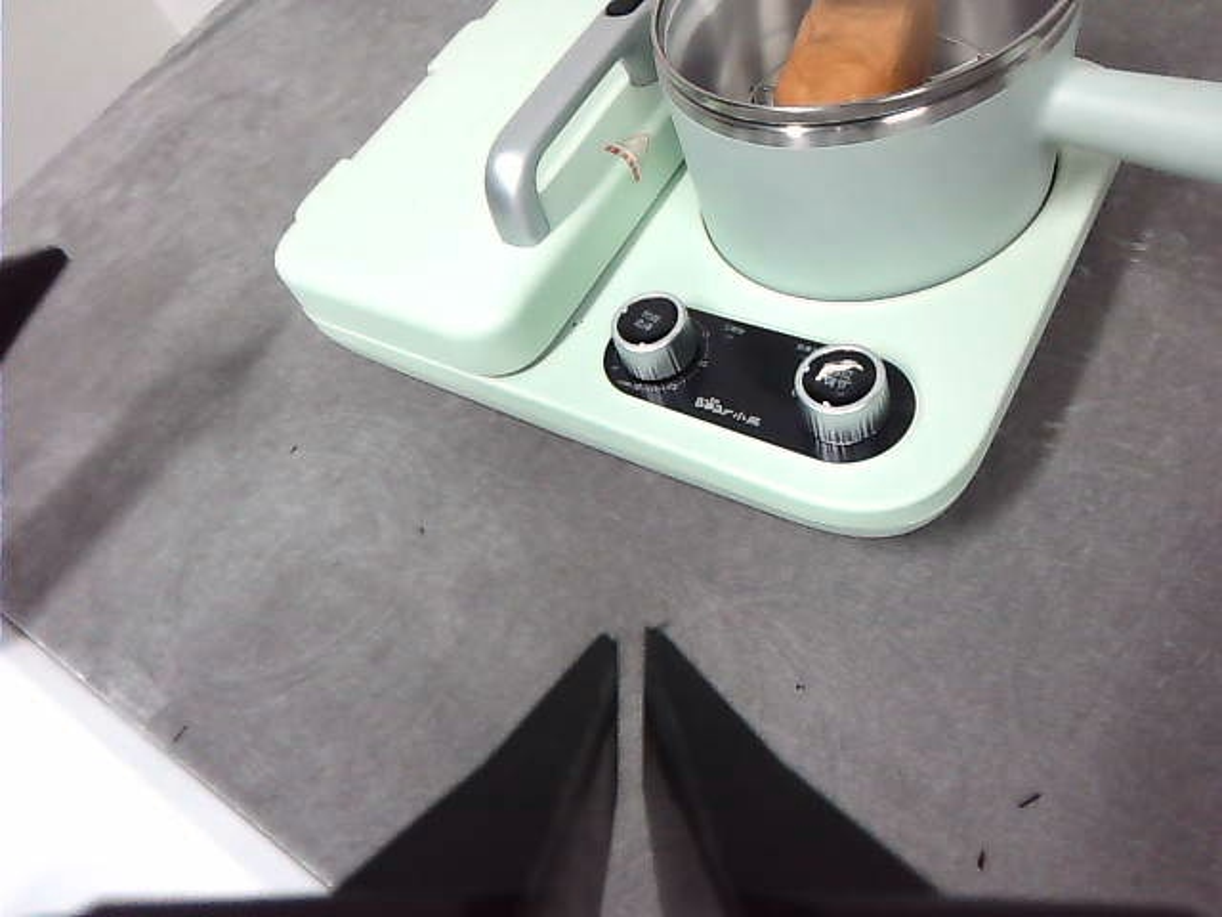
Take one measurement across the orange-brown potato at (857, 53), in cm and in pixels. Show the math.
Actual span ≈ 5.3 cm
Endpoints: (789, 53), (930, 53)
Apparent span = 930 - 789 = 141 px
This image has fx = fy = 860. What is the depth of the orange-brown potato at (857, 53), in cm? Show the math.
Distance from the camera = focal length * actual span / apparent span = 860 * 5.3 / 141 = 32.3 cm
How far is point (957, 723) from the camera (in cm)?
31.0
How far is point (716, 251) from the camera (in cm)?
39.4
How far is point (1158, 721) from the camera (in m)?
0.292
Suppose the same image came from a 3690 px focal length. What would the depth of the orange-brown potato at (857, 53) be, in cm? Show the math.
Distance from the camera = focal length * actual span / apparent span = 3690 * 5.3 / 141 = 138.7 cm
